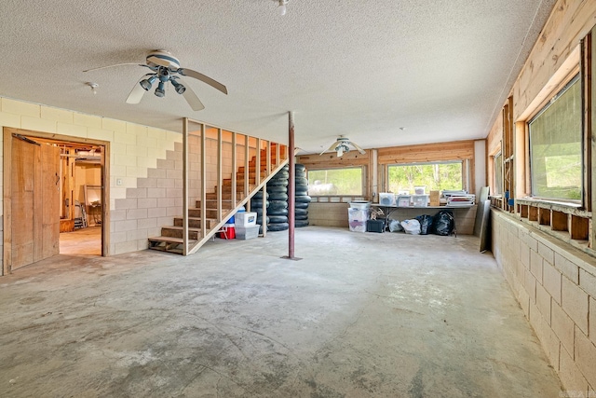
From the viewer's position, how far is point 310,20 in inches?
85.0

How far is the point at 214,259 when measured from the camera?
447 centimetres

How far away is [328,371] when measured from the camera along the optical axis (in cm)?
166

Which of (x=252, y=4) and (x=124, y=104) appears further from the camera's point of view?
(x=124, y=104)

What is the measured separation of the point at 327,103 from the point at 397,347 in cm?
331

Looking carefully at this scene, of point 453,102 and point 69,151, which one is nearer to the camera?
point 453,102

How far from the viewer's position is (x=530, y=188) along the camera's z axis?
3047 millimetres

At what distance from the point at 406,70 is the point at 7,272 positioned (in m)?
5.61

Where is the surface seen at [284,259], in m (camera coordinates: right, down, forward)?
(-0.21, 0.96, 4.45)

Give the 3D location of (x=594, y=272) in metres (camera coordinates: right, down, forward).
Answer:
(1.29, 0.32, 1.23)

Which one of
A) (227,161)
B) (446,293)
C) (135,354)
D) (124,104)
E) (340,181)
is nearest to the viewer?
(135,354)

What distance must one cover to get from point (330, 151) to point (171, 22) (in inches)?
273

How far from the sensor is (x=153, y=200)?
552 centimetres

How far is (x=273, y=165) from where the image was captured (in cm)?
712

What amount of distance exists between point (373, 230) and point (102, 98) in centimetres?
630

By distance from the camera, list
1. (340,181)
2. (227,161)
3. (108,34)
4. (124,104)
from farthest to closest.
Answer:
(340,181) → (227,161) → (124,104) → (108,34)

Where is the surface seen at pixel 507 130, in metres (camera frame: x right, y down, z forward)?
(2.89, -0.95, 3.90)

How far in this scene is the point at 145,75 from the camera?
278 cm

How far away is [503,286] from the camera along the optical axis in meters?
3.10

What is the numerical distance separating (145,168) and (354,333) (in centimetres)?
493

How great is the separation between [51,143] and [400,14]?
6154 mm

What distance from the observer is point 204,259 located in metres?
4.48
